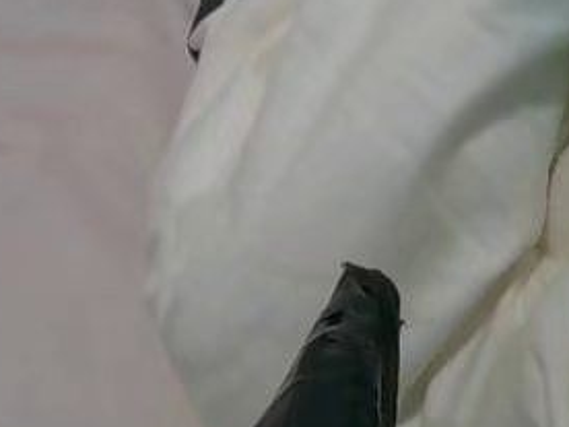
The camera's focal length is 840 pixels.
The surface at (475, 190) and the surface at (246, 13): which one is nearer to the camera? -> the surface at (475, 190)
Which one is closer to the lens, the surface at (345, 114) or the surface at (219, 130), in this image? -> the surface at (345, 114)
Determine whether the surface at (106, 54) is positioned farther from the camera than the surface at (322, 34). Write 1 for yes and 0 for no. -> 1
Estimate, in the real 3D scene, the distance from the surface at (345, 114) to the surface at (246, 13). (Unit: millimetres) -> about 104 millimeters
Estimate the distance that separates the surface at (219, 130) and the surface at (475, 190). (Unit: millimetres) -> about 74 millimeters
Estimate depth: the surface at (335, 15). (Unit: millimetres) -> about 177 millimeters
